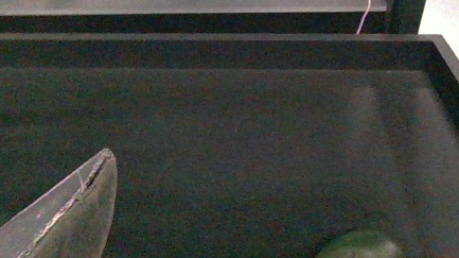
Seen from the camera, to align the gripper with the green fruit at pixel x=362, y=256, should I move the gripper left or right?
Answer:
Right
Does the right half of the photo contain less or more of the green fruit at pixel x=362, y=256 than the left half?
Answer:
More
